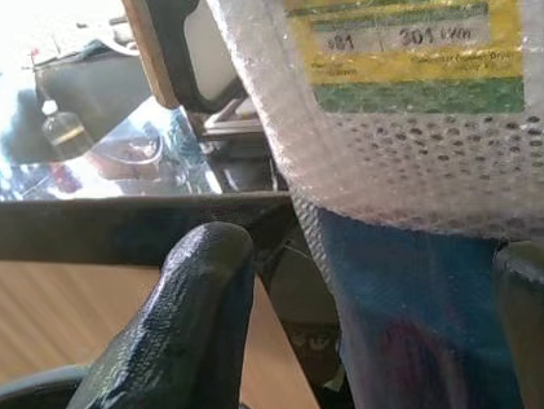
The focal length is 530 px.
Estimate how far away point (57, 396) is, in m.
0.224
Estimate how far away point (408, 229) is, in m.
0.251
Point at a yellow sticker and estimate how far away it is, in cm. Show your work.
Location: (402, 8)
Opposite edges: (284, 1), (518, 1)
Size in the image = 518 - 284 = 234 px
Actual size ≈ 7.9 cm
Distance from the camera = focal length * actual size / size in the image = 530 * 7.9 / 234 = 17.9 cm
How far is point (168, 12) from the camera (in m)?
0.356
